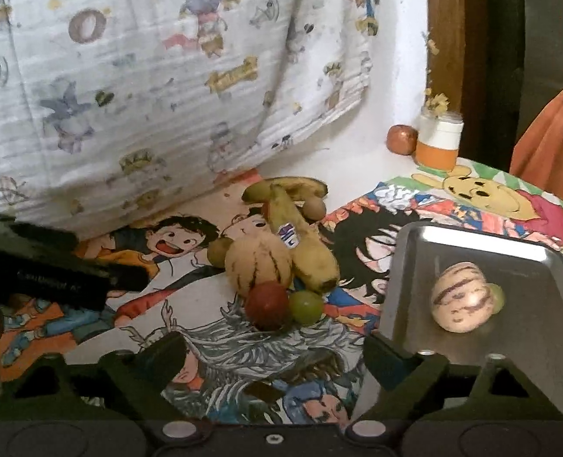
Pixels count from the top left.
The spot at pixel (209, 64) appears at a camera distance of 31.1 cm.
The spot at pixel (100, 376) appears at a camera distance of 7.2 cm.
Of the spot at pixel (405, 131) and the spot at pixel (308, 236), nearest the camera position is the spot at pixel (308, 236).
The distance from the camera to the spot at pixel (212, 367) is 19.3 cm.
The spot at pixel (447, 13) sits 46.2 cm from the camera.
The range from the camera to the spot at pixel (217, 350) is 20.5 cm.
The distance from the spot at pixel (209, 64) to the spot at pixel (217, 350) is 28.3 cm.
